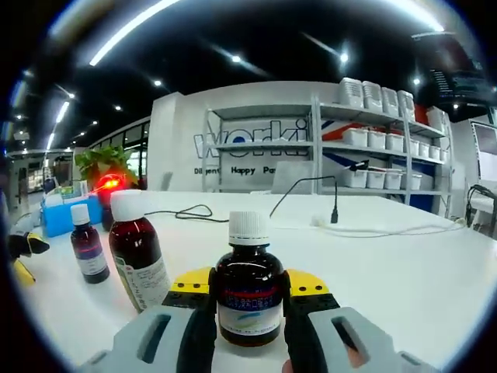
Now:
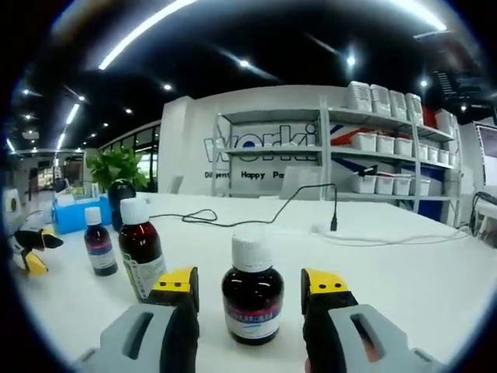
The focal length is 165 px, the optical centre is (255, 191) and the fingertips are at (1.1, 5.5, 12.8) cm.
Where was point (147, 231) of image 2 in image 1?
[142, 229]
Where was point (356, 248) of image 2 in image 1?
[359, 239]
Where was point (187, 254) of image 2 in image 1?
[184, 253]
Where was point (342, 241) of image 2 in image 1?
[343, 232]
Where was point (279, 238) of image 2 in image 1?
[279, 232]
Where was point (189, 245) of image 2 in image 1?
[185, 243]
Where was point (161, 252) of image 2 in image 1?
[160, 255]
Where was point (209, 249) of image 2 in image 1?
[206, 247]
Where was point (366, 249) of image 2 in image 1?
[365, 240]
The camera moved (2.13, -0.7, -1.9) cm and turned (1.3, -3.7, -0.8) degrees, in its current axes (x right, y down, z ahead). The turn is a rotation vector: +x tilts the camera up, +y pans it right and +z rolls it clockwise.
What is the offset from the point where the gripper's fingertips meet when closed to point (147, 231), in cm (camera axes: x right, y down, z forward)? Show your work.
Same point in image 1: (142, 229)
Lens distortion: too large to triangulate
Estimated depth ≈ 12.9 cm
Right of the camera ≈ -10.3 cm
Down from the camera ≈ 3.8 cm
Offset = (right, down, depth) − fingertips = (-10.3, 3.8, 12.9) − (1.1, 5.5, 12.8) = (-11.4, -1.7, 0.1) cm
Between the fingers? no
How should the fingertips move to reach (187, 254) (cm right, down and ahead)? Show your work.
Same point in image 1: (184, 253)
Lens distortion: too large to triangulate
Estimated depth ≈ 26.4 cm
Right of the camera ≈ -12.2 cm
Down from the camera ≈ 11.4 cm
Offset = (right, down, depth) − fingertips = (-12.2, 11.4, 26.4) − (1.1, 5.5, 12.8) = (-13.3, 5.9, 13.6) cm
Between the fingers? no
